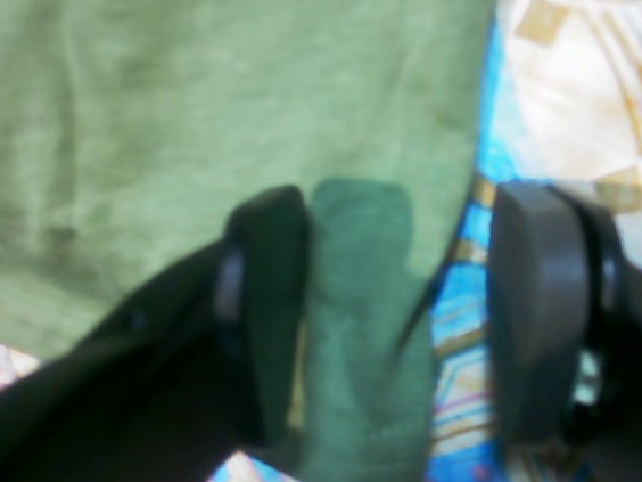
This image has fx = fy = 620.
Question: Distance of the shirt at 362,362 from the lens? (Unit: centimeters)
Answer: ~12.2 cm.

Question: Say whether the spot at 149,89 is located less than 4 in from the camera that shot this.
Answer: No.

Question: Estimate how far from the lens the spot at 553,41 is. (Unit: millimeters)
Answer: ~94 mm.

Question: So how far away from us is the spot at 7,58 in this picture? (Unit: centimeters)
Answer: ~15.9 cm.

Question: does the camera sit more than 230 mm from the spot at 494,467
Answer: No.

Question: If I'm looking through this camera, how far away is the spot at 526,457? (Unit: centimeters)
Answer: ~11.2 cm.

